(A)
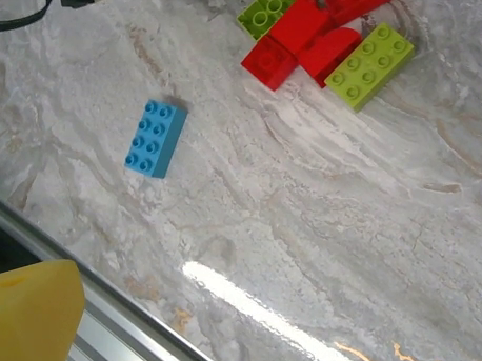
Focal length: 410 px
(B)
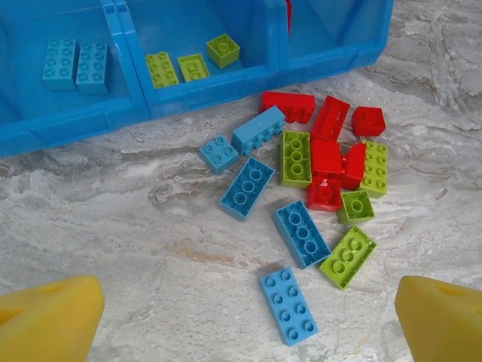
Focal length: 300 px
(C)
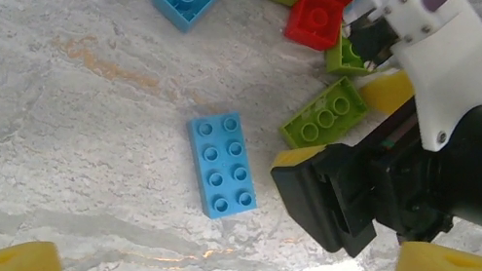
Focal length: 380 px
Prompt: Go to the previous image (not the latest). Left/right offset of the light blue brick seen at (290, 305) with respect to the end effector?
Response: 4.0 cm to the right.

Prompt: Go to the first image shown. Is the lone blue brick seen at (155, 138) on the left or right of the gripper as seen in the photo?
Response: Left.

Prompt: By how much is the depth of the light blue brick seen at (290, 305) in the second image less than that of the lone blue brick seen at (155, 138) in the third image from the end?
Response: 8.2 cm.

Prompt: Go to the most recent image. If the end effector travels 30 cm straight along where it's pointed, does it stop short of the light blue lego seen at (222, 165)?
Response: Nope.

